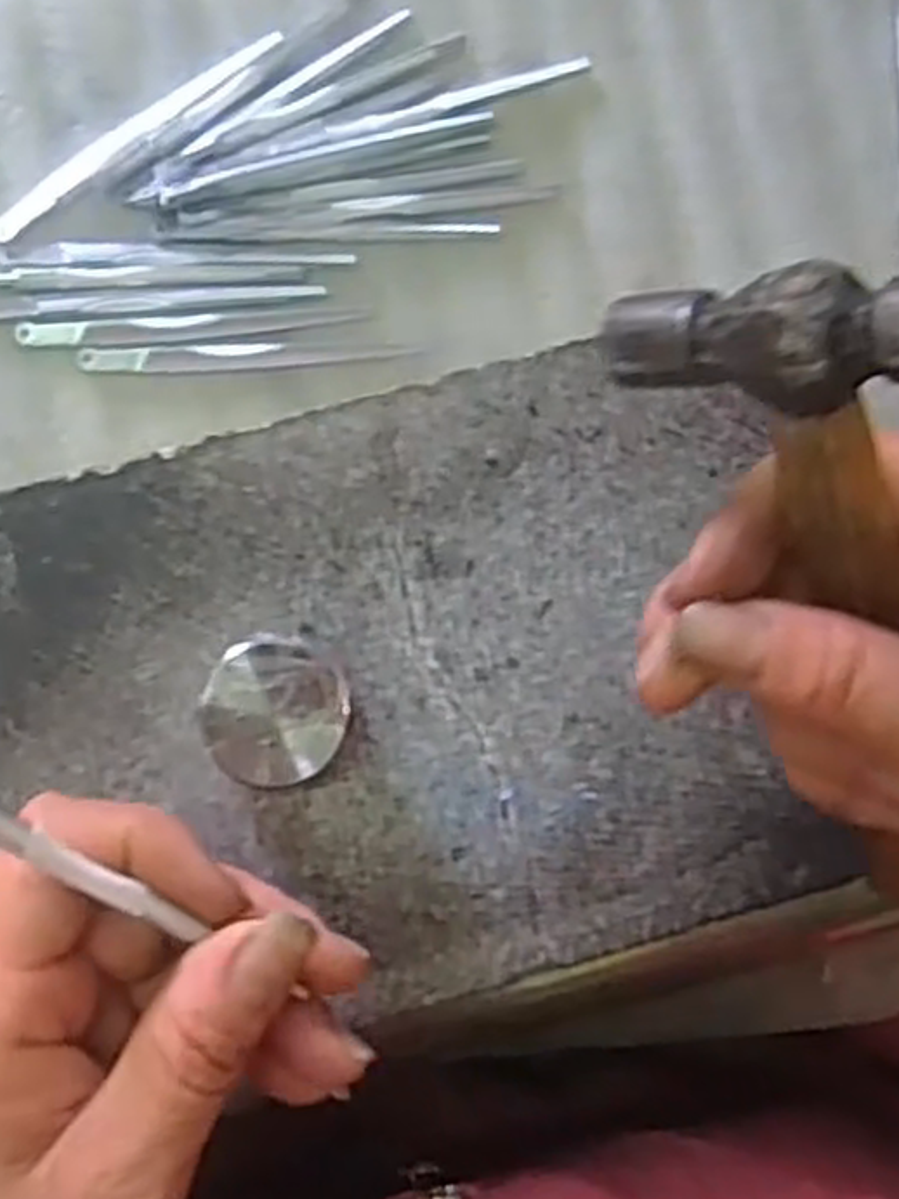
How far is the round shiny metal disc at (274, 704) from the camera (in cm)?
29.6
